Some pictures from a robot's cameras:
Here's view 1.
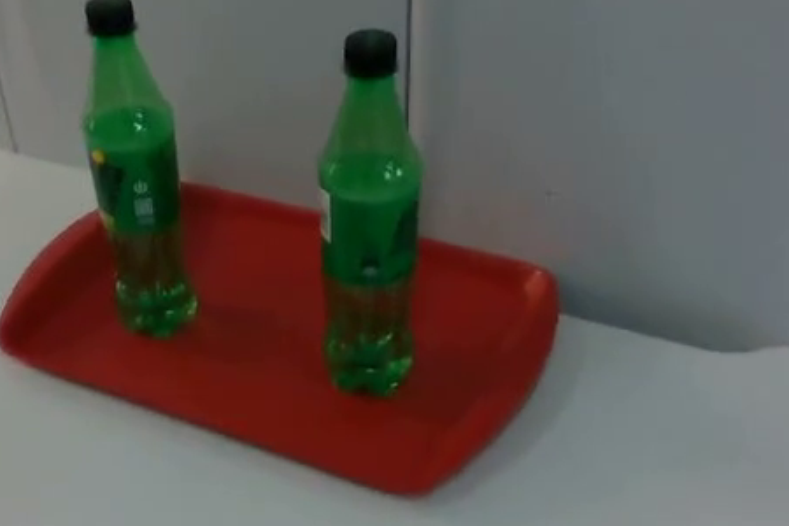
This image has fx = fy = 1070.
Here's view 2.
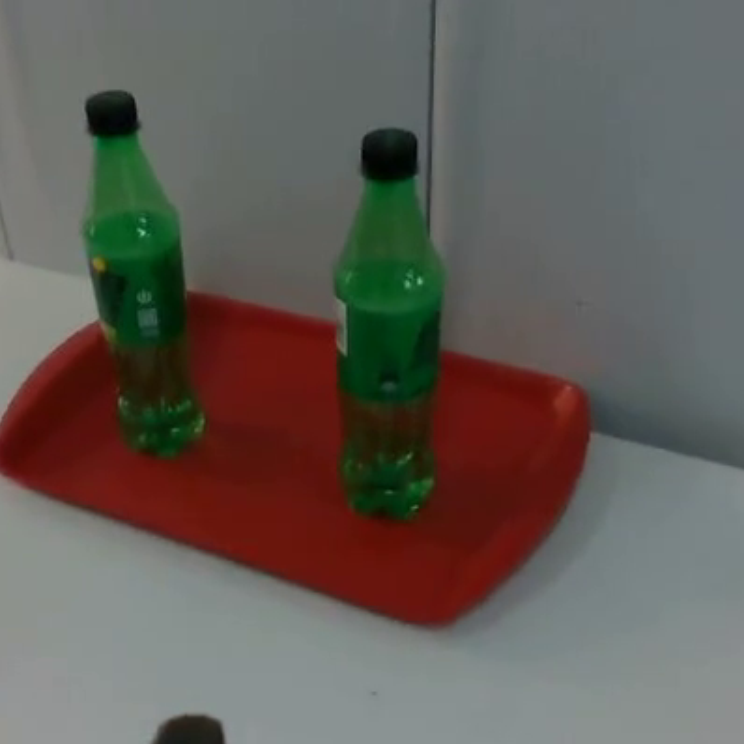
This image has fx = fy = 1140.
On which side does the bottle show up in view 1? left
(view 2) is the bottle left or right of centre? left
